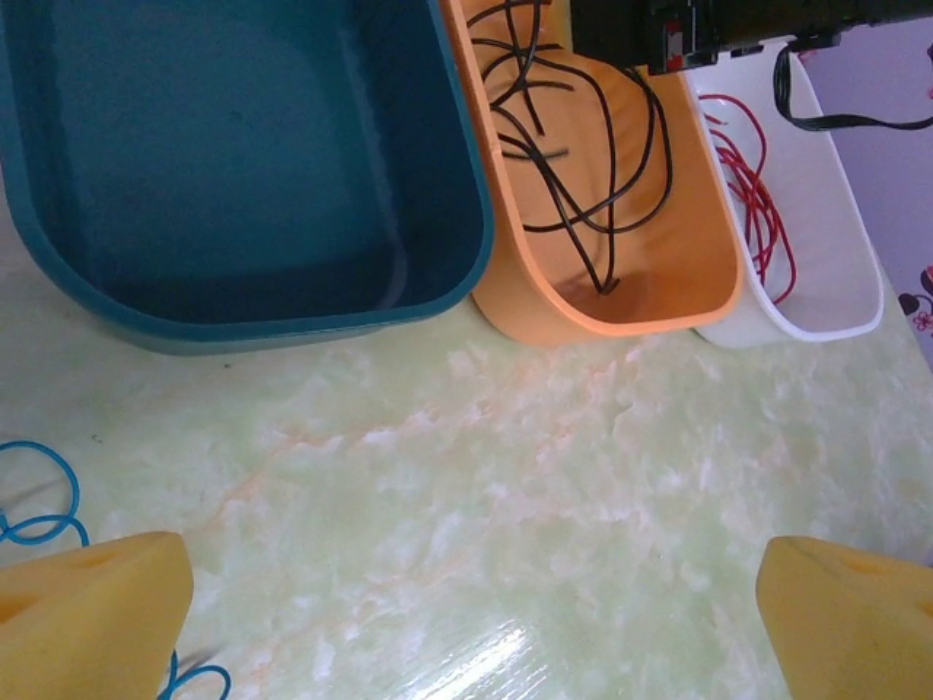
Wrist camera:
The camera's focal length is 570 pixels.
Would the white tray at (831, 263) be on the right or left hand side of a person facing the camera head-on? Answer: left
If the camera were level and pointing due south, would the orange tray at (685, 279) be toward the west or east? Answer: west
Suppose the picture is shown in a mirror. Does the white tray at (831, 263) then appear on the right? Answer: no
